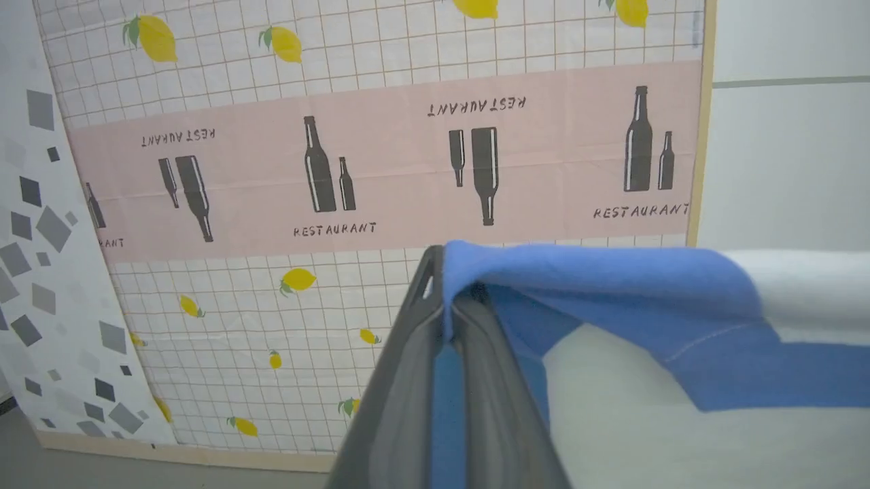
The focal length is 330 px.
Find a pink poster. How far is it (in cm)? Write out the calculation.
Pixel: (535, 155)
Opposite edges: (85, 187), (694, 146)
Size in pixels = sqrt((694 - 85)**2 + (187 - 146)**2) = 610 px
Real size ~ 123.8 cm
Depth = focal length * real size / size in pixels = 330 * 123.8 / 610 = 67.0 cm
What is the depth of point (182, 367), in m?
0.81
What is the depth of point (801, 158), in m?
0.66
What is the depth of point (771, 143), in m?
0.65
